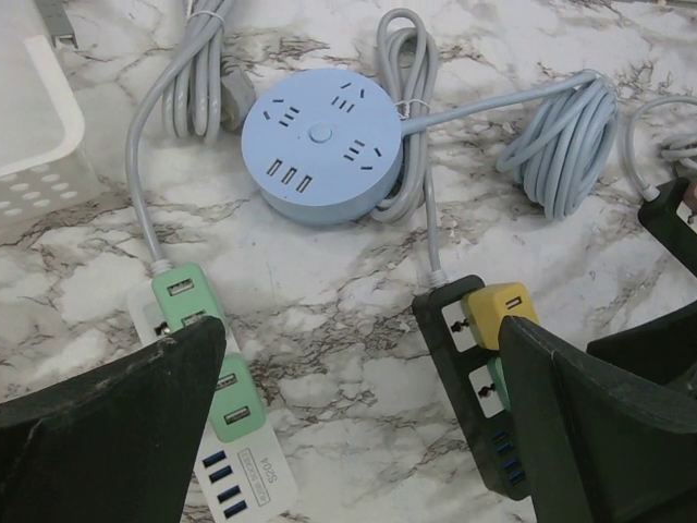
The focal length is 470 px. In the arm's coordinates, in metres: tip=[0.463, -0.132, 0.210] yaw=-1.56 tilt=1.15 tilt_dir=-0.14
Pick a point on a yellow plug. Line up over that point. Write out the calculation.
Yellow plug: pixel (496, 302)
Where the gripper would land: (286, 361)
Offset right in the picture: about 0.118 m
Offset up in the picture: about 0.034 m
Picture right, in the arm's axes = (cos(yaw), sin(yaw)) = (cos(-1.56), sin(-1.56)) = (0.011, -1.000)
Picture up, in the arm's axes = (-sin(yaw), cos(yaw)) = (1.000, 0.011)
Move = offset right * picture right + offset up * picture up = 0.118 * (0.011, -1.000) + 0.034 * (1.000, 0.011) = (0.035, -0.118) m
New position = tip + move = (0.463, -0.132) + (0.035, -0.118) = (0.498, -0.250) m
Length of the move = sqrt(0.035^2 + (-0.118)^2) = 0.123 m
Lined up already (within 0.02 m)? 0.123 >= 0.02, so no
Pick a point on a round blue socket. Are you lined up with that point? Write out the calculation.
Round blue socket: pixel (322, 125)
Where the gripper would land: (286, 361)
Offset right in the picture: about 0.011 m
Offset up in the picture: about 0.153 m
Picture right, in the arm's axes = (cos(yaw), sin(yaw)) = (cos(-1.56), sin(-1.56)) = (0.011, -1.000)
Picture up, in the arm's axes = (-sin(yaw), cos(yaw)) = (1.000, 0.011)
Move = offset right * picture right + offset up * picture up = 0.011 * (0.011, -1.000) + 0.153 * (1.000, 0.011) = (0.153, -0.009) m
New position = tip + move = (0.463, -0.132) + (0.153, -0.009) = (0.616, -0.141) m
Length of the move = sqrt(0.153^2 + (-0.009)^2) = 0.153 m
Lined up (within 0.02 m)? 0.153 >= 0.02, so no
